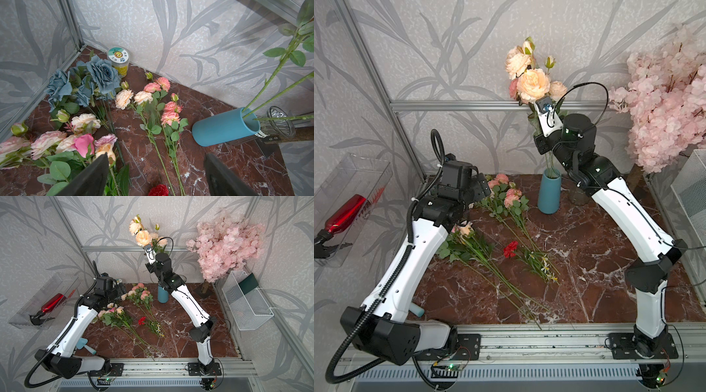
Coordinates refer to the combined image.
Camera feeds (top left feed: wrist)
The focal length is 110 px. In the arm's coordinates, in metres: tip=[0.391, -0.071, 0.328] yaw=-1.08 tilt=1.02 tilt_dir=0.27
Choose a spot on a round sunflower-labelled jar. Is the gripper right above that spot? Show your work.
Round sunflower-labelled jar: at (118, 59)
Going straight down, the gripper lands at: (124, 162)
Gap right in the image ≈ -0.073 m
Gap up in the image ≈ 0.319 m
Image right, in the arm's axes = (cos(yaw), sin(yaw)) = (cos(-1.08), sin(-1.08)) = (0.471, -0.882)
Image up, in the arm's axes = (-sin(yaw), cos(yaw)) = (0.882, 0.471)
Move = gap right × image right + gap up × image up = -0.073 × (0.471, -0.882) + 0.319 × (0.882, 0.471) = (0.247, 0.215) m
New position = tip + move = (0.391, -0.071) + (0.247, 0.215) = (0.638, 0.144) m
Length of the move = √(0.247² + 0.215²) = 0.327 m
Lined up (within 0.02 m)? 0.327 ≥ 0.02, so no
